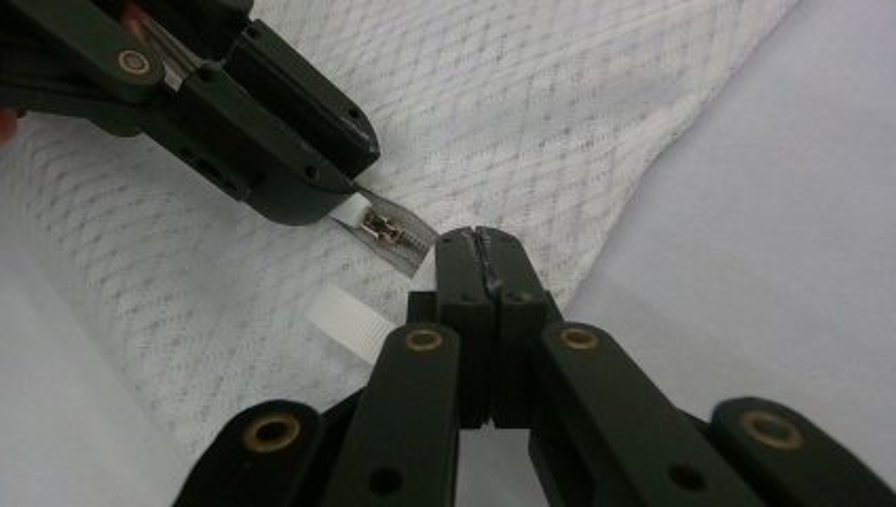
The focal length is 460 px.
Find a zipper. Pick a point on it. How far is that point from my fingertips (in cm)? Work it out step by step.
Where the fingertips would meet: at (483, 288), depth ~ 11.2 cm
Zipper: at (389, 229), depth ~ 12.4 cm
Ahead = object depth - fingertip depth = 12.4 - 11.2 = 1.2 cm
Right of the fingertips ~ -2.4 cm
Down from the fingertips ~ -1.5 cm
Total distance = sqrt(ahead**2 + right**2 + down**2) = sqrt(1.2**2 + (-2.4)**2 + (-1.5)**2) = 3.1 cm
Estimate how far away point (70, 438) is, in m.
0.125
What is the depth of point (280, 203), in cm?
11.1
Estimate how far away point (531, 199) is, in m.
0.125
